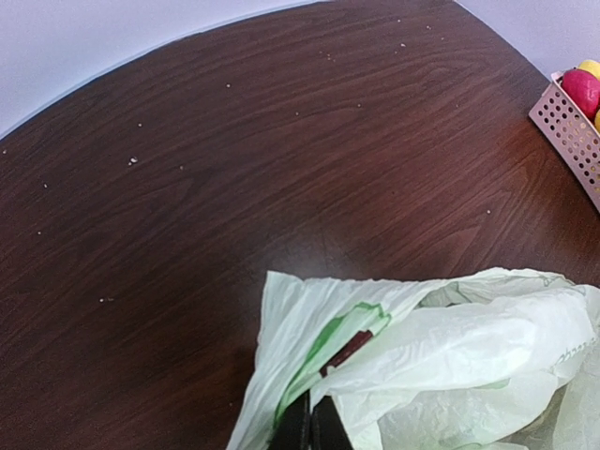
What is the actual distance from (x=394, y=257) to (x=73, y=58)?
0.46m

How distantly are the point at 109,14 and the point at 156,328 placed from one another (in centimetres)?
38.2

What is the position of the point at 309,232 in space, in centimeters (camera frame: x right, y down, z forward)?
(0.2, -0.1, 27.5)

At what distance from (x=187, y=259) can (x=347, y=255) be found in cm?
13.7

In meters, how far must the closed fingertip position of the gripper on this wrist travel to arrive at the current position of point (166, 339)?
0.18

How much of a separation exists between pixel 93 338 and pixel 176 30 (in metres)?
0.41

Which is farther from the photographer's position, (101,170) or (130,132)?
(130,132)

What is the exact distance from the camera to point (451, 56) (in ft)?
1.40

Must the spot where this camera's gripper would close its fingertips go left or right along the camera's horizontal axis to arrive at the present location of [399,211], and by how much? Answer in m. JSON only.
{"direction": "right", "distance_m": 0.088}

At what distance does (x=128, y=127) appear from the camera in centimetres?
29.5

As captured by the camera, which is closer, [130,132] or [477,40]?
[130,132]

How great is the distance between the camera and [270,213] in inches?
10.92

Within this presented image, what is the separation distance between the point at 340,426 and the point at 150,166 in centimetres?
29.1

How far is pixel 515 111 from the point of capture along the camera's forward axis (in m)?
0.40

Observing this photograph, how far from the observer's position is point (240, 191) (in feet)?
0.92

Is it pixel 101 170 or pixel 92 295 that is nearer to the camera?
pixel 92 295

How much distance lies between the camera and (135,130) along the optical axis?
0.29m

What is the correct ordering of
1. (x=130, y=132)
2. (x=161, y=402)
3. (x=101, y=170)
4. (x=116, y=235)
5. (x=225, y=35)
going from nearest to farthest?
(x=161, y=402), (x=116, y=235), (x=101, y=170), (x=130, y=132), (x=225, y=35)

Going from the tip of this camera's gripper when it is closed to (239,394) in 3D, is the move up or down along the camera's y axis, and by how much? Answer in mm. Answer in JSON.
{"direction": "down", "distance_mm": 69}

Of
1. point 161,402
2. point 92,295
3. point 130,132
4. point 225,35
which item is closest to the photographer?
point 161,402

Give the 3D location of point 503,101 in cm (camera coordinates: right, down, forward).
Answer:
(30.9, -20.9, 40.3)

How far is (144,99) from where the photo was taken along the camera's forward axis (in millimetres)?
312

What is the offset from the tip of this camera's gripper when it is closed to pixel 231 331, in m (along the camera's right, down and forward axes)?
(-0.061, 0.023, 0.142)

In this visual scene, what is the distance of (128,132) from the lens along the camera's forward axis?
0.959 ft

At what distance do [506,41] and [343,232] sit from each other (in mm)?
624

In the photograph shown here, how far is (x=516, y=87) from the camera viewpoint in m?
0.43

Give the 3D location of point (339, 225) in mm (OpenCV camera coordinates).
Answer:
(28, -8, 282)
